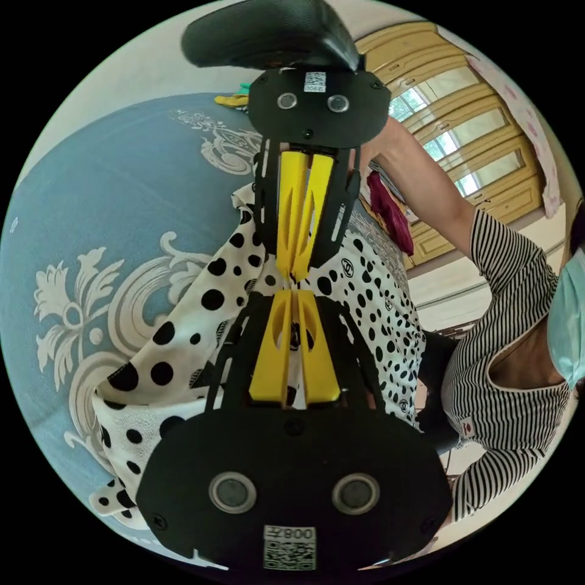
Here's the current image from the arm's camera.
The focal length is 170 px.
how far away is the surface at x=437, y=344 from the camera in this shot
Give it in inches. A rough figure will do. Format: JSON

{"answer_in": 23}

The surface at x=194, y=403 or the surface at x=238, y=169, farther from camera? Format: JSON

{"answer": "surface at x=238, y=169"}

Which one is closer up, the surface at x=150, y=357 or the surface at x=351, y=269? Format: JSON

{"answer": "surface at x=150, y=357"}

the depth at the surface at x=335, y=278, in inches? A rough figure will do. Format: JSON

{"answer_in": 13}

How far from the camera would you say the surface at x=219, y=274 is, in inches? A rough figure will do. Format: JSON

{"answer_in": 7}

